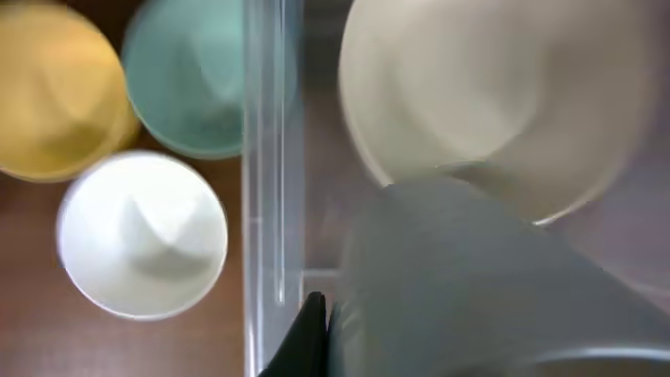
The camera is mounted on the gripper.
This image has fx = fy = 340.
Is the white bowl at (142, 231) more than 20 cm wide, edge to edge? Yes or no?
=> No.
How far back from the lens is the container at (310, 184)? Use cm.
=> Approximately 29.0 cm.
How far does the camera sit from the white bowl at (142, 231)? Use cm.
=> Approximately 28.4 cm.
